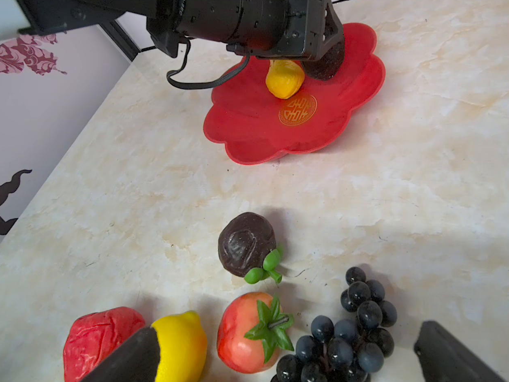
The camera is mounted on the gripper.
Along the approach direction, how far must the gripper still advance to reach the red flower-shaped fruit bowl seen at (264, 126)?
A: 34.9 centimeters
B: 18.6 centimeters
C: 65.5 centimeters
A: 34.9 centimeters

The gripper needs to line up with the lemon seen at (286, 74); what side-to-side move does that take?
left by 0.6 centimeters

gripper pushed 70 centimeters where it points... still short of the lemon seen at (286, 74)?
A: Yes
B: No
B: No

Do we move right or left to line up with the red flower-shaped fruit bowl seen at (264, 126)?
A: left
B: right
A: left

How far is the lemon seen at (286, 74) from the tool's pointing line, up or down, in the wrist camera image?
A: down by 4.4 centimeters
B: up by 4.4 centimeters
B: up by 4.4 centimeters

